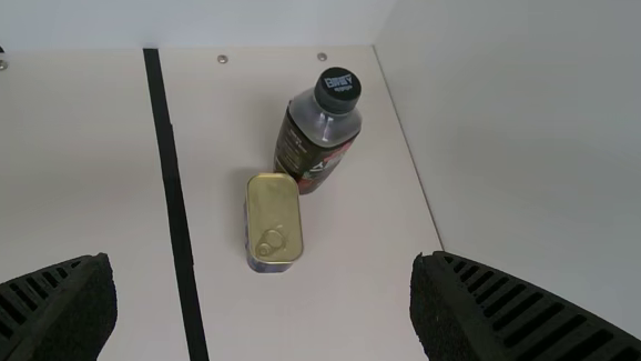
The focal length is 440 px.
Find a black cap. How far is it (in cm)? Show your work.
Position in the image: (336, 92)
Endpoints: (327, 111), (347, 70)
Apparent span = √((347 - 327)² + (111 - 70)²) = 46 px
Physical span ≈ 4.2 cm
Depth = focal length · physical span / apparent span = 440 · 4.2 / 46 = 40.2 cm
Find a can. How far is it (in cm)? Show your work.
Position in the image: (273, 218)
Endpoints: (245, 223), (299, 223)
Apparent span = 299 - 245 = 54 px
Physical span ≈ 5.7 cm
Depth = focal length · physical span / apparent span = 440 · 5.7 / 54 = 46.4 cm
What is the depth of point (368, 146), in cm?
57.3
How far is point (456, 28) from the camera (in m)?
0.474
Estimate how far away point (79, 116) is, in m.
0.497
